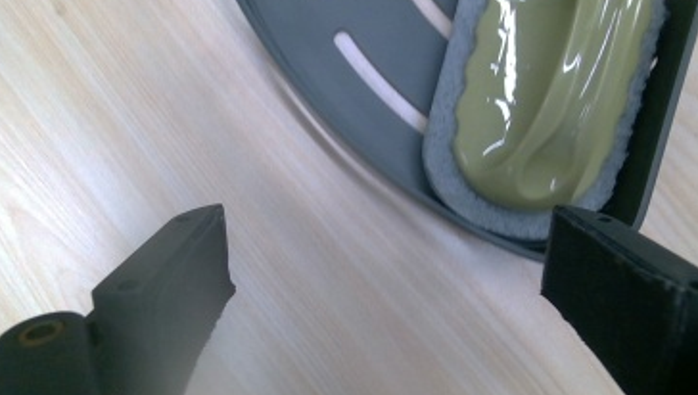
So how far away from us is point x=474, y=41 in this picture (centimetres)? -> 16.6 centimetres
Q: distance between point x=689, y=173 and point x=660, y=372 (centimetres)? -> 17.1 centimetres
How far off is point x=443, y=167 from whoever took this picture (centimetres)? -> 16.9 centimetres
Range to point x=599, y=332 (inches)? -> 3.2 inches
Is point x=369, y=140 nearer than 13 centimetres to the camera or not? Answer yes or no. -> no
